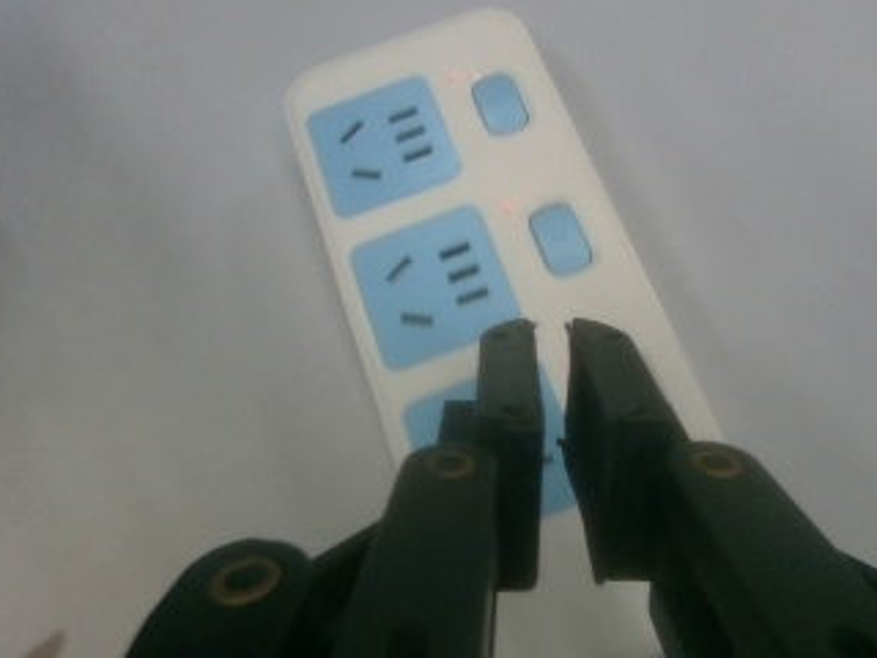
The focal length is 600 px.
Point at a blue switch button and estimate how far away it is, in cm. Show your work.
Position in the image: (497, 94)
Endpoints: (480, 114), (519, 95)
Size in pixels = sqrt((519 - 480)^2 + (114 - 95)^2) = 43 px
Real size ≈ 1.2 cm
Depth = focal length * real size / size in pixels = 600 * 1.2 / 43 = 16.7 cm
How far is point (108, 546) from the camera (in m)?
0.162
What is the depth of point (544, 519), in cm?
11.6
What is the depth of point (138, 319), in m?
0.179
